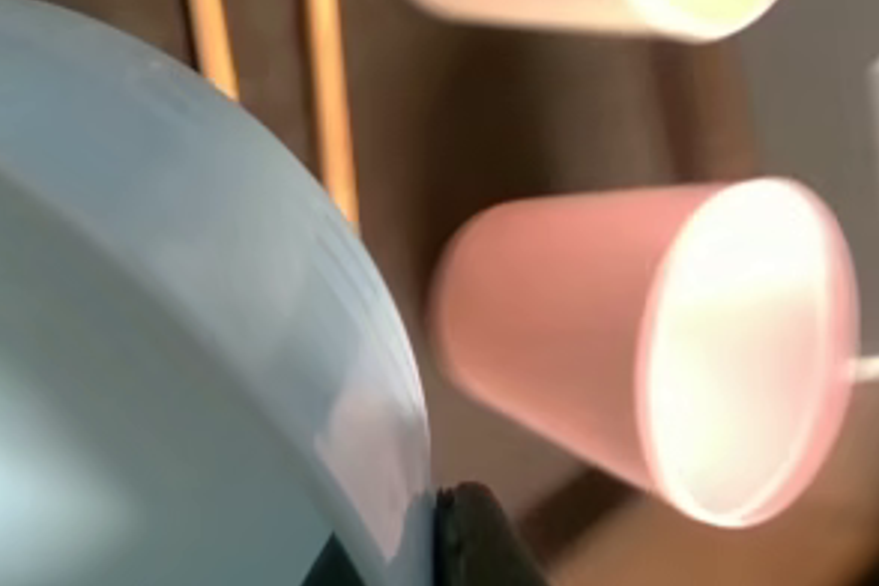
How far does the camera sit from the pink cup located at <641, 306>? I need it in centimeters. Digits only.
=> 19.7
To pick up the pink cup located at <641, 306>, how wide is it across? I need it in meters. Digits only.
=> 0.066
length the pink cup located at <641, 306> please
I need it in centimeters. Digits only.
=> 10.0
